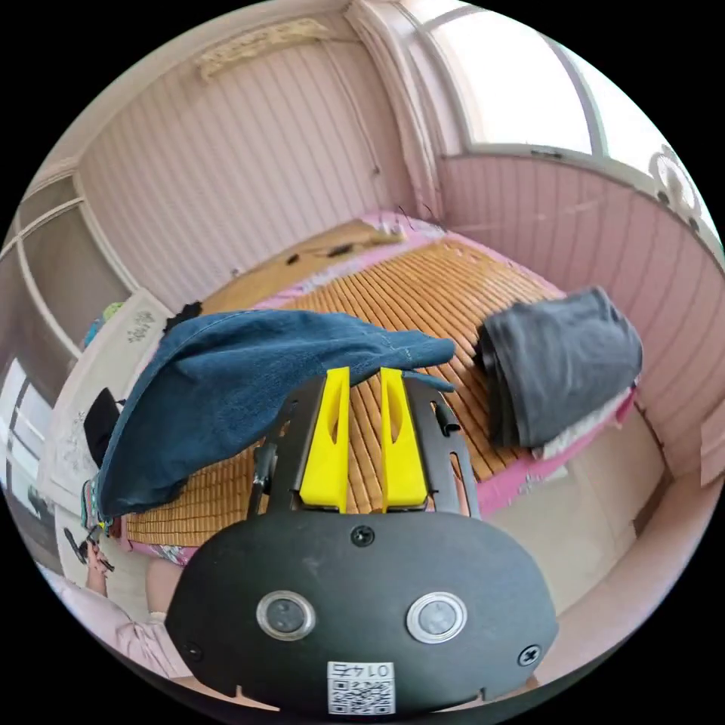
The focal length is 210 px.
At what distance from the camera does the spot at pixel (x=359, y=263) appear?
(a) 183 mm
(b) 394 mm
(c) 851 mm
(c)
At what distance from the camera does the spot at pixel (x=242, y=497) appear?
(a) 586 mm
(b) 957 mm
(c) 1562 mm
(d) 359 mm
(d)
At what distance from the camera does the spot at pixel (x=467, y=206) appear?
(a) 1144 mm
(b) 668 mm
(a)
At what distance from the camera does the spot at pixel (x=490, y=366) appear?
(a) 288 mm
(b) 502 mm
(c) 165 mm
(a)
